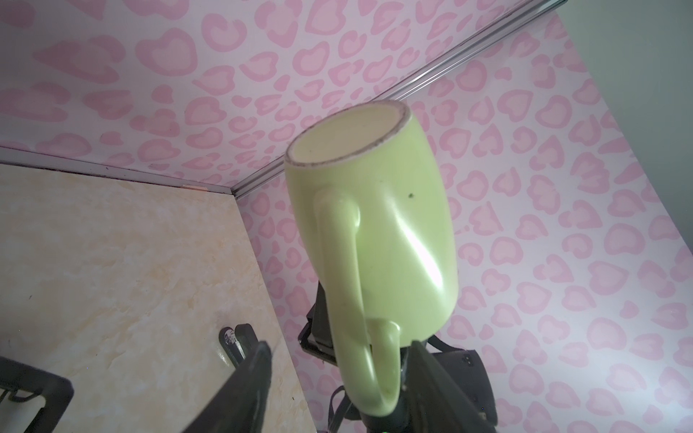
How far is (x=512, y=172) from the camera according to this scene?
23.45 inches

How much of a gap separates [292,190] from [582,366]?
0.810m

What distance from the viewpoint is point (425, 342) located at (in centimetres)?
14.0

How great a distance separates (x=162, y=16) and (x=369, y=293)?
1.248 feet

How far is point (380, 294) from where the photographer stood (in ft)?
0.358

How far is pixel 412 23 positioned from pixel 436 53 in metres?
0.152

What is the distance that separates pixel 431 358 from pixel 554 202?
697 mm

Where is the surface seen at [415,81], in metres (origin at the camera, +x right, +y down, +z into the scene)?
(0.205, -0.329, 0.630)

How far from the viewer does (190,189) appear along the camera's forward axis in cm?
60.1

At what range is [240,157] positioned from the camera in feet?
2.064

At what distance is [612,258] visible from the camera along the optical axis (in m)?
0.545

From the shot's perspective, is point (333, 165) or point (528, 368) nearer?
point (333, 165)

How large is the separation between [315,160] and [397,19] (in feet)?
1.617

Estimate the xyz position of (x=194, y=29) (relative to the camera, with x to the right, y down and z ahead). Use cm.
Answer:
(-18.6, -22.7, 31.4)

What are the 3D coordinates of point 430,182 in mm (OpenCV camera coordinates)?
(40, -13, 103)

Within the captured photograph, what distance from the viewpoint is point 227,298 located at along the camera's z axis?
1.834 feet

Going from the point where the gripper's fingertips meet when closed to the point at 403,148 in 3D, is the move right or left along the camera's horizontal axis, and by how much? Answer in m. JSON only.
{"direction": "right", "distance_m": 0.027}

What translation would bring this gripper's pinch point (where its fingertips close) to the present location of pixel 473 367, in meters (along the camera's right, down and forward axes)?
(0.124, 0.077, 0.125)

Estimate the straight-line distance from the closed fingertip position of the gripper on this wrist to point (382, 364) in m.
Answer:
0.031

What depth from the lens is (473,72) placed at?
0.613 metres

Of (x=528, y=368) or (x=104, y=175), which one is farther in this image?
(x=528, y=368)

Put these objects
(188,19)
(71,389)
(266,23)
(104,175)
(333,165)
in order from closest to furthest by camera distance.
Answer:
(333,165) → (71,389) → (188,19) → (266,23) → (104,175)

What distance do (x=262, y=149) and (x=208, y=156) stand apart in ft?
0.434

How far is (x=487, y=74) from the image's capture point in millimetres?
605

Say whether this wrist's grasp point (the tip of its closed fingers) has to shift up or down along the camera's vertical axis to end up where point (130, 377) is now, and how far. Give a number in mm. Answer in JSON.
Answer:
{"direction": "down", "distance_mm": 165}

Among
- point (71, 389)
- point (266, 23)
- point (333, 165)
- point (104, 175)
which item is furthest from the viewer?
point (104, 175)
